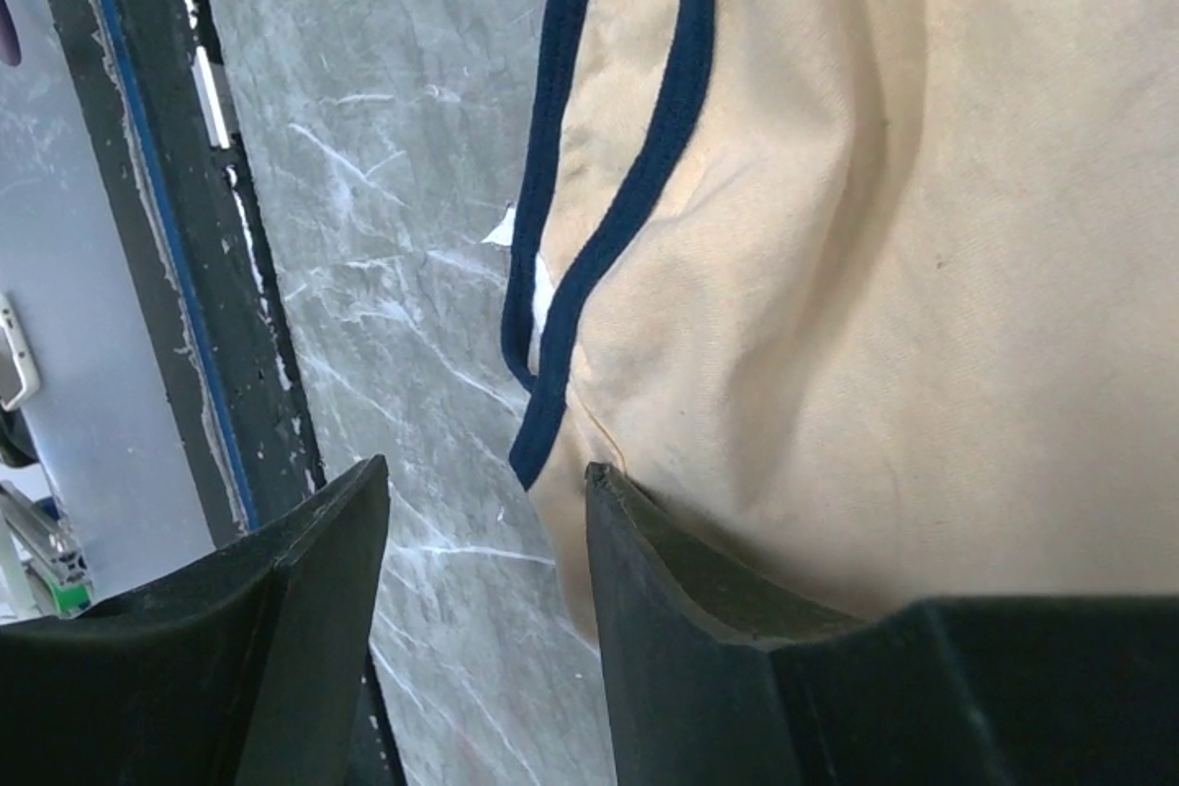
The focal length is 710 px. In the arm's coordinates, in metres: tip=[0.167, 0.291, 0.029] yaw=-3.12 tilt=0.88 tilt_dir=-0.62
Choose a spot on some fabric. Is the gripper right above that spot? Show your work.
Fabric: pixel (857, 203)
Where the gripper would land: (536, 452)
Gap right in the picture ≈ 0.058 m
Gap up in the picture ≈ 0.061 m
Picture right, in the arm's axes = (cos(yaw), sin(yaw)) = (cos(-3.12), sin(-3.12)) = (-1.000, -0.022)
Picture up, in the arm's axes = (-sin(yaw), cos(yaw)) = (0.022, -1.000)
Move = gap right × picture right + gap up × picture up = 0.058 × (-1.000, -0.022) + 0.061 × (0.022, -1.000) = (-0.057, -0.062) m
Target = tip + move = (0.167, 0.291) + (-0.057, -0.062) = (0.110, 0.229) m
Distance to move = √((-0.057)² + (-0.062)²) = 0.084 m
Lined up (within 0.02 m)? 0.084 ≥ 0.02, so no
